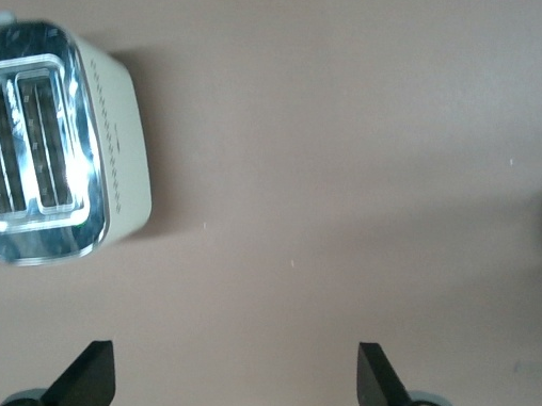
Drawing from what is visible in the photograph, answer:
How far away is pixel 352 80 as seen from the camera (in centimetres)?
57.9

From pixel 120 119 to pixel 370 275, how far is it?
0.403 meters

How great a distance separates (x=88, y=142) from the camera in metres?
0.424

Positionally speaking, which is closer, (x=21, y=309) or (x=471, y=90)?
(x=471, y=90)

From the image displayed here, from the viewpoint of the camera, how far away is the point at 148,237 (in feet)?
1.992

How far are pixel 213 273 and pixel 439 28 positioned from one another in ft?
1.531

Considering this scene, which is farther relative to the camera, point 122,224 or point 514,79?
point 514,79

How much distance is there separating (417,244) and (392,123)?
17.8 centimetres

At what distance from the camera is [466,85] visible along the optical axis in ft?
1.893

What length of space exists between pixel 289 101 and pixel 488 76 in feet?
0.901

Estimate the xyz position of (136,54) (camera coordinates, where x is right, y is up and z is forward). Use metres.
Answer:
(-0.190, 0.209, 0.580)

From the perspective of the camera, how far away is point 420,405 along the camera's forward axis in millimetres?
108

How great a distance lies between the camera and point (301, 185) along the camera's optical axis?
1.950 feet

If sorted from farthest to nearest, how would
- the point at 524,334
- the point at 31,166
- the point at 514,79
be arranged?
1. the point at 524,334
2. the point at 514,79
3. the point at 31,166

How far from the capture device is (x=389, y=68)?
1.892 ft

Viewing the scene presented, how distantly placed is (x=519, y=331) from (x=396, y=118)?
366mm

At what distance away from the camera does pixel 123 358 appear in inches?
24.75

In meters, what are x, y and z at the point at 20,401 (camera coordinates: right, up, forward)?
(-0.068, -0.054, 0.108)

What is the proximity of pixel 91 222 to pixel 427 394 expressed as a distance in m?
0.540

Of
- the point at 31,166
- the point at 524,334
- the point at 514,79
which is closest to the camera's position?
the point at 31,166

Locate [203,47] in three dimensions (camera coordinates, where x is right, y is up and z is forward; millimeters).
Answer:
(-95, 217, 578)

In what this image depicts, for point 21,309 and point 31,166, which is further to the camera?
point 21,309

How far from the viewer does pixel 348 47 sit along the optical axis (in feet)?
1.885
